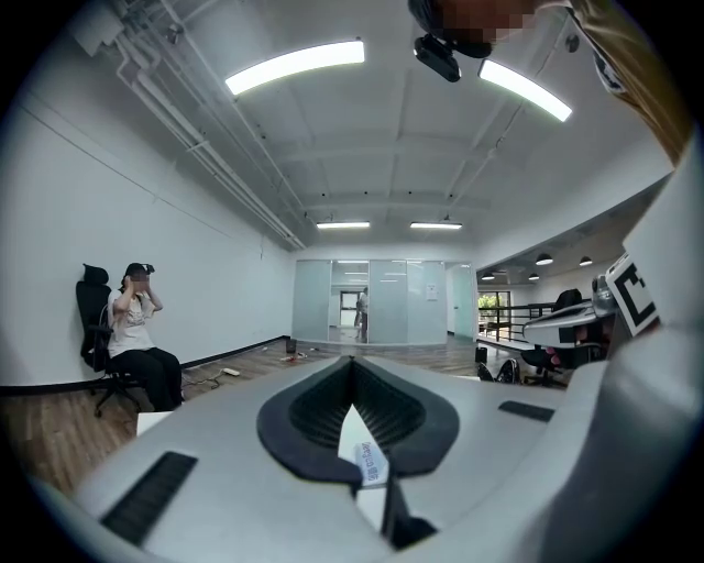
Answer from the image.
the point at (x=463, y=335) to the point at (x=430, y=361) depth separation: 1.40 metres
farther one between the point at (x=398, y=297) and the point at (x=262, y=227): The point at (x=398, y=297)
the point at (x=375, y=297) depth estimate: 4.48 metres
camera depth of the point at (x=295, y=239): 4.15 metres
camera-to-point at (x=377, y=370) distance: 0.08 metres
